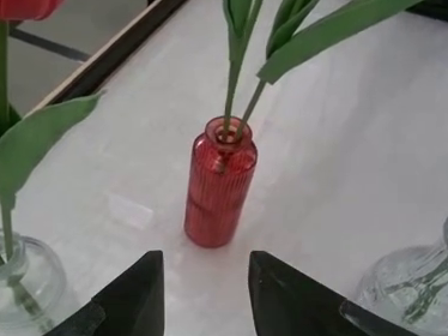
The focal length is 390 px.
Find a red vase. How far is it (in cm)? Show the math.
Position in the image: (224, 155)
Edge pixels: (190, 179), (248, 185)
Size in pixels = √((248 - 190)² + (185 - 179)²) = 58 px
Physical size ≈ 4.7 cm
Depth = focal length · physical size / size in pixels = 390 · 4.7 / 58 = 31.6 cm
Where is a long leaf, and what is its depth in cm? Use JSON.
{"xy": [379, 5], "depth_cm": 16.5}
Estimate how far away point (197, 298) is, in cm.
35.4
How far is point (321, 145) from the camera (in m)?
0.47
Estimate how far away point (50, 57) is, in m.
1.89
